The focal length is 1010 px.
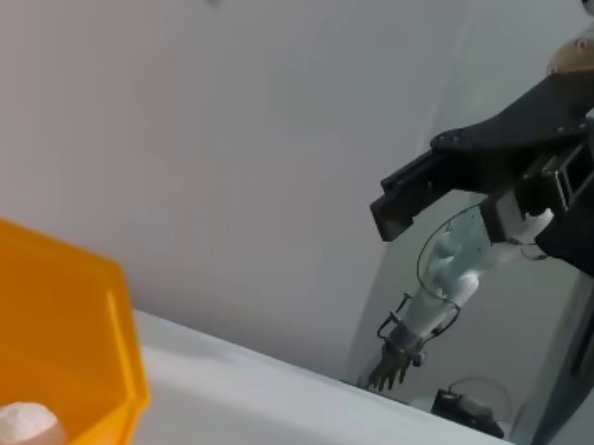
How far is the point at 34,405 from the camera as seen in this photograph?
47.9 centimetres

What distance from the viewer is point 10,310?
0.508 meters

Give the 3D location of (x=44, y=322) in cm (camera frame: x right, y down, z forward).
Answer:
(-12.3, 4.9, 50.6)

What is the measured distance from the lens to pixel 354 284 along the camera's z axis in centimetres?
84.7

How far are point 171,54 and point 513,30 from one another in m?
1.968

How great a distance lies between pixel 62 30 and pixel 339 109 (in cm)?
22.6

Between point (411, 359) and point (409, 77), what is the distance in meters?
1.303

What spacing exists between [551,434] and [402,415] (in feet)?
4.581

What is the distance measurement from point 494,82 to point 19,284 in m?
2.305

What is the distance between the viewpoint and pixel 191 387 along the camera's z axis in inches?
27.49

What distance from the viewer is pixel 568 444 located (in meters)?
2.044

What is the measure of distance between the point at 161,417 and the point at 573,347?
1584mm

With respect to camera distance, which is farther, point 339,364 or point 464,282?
point 464,282

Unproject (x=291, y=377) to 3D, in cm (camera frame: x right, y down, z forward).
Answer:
(-0.4, 11.9, 77.7)

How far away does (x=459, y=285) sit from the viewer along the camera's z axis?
1.969 m

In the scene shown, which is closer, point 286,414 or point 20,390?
point 20,390

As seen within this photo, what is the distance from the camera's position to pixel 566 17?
259.6 cm

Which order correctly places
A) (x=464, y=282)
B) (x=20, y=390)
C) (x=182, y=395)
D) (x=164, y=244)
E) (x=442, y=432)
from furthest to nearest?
(x=464, y=282)
(x=164, y=244)
(x=442, y=432)
(x=182, y=395)
(x=20, y=390)

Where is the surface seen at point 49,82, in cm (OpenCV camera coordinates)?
(-19.7, -11.2, 83.1)

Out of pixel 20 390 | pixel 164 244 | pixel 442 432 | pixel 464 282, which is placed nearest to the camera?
pixel 20 390

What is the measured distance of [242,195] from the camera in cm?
83.9

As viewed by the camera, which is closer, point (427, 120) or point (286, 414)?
point (286, 414)

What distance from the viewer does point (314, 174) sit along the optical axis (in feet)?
2.727
